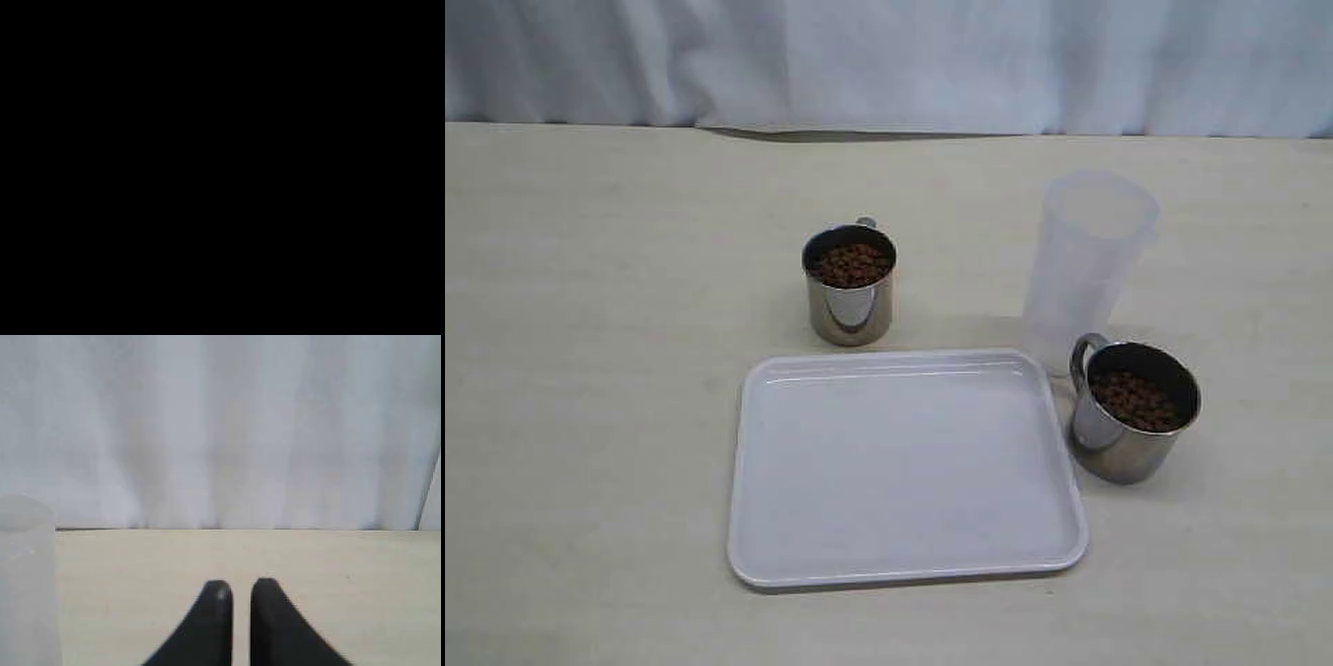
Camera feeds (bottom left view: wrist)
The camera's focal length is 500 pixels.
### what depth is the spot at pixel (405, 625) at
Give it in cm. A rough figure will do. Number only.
53

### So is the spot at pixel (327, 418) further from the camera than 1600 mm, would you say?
No.

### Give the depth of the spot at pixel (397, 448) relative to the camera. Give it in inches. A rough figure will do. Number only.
27

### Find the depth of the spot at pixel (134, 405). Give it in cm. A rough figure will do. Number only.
67

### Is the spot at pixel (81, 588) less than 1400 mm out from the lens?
Yes.

